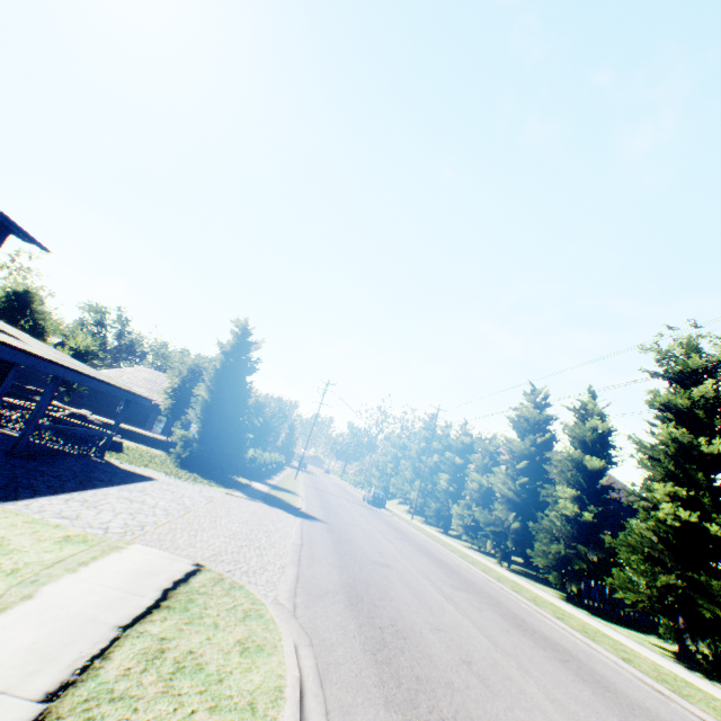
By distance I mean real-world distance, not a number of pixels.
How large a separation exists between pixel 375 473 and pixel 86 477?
53918mm

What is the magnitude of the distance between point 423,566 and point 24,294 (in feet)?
111

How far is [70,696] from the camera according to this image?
3.05 meters

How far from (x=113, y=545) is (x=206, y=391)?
17.2 metres

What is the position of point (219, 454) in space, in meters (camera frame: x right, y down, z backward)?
(-8.28, 5.51, -21.11)

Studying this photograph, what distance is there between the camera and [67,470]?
11.3 meters

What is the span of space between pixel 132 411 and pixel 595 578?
48856mm

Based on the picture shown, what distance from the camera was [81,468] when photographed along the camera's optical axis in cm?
1228

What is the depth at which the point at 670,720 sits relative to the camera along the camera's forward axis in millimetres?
6910

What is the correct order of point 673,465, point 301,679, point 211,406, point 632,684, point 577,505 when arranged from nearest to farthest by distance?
1. point 301,679
2. point 632,684
3. point 673,465
4. point 577,505
5. point 211,406

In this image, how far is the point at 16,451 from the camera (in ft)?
35.7

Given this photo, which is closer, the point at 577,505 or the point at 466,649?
the point at 466,649

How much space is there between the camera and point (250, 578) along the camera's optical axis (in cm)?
715

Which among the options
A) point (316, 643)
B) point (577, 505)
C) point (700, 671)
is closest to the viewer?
point (316, 643)

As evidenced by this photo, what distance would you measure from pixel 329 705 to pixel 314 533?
10.00m

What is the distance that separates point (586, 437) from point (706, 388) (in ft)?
19.8

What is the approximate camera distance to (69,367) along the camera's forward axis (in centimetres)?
1095

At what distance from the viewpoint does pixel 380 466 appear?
65.1 meters

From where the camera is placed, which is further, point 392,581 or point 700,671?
point 700,671

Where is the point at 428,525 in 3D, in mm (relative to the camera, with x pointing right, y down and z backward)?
(6830, 16538, -36125)

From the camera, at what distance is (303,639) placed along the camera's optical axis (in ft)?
17.9

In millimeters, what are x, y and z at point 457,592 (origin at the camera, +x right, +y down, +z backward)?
(3185, 7566, -11781)

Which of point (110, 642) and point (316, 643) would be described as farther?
point (316, 643)
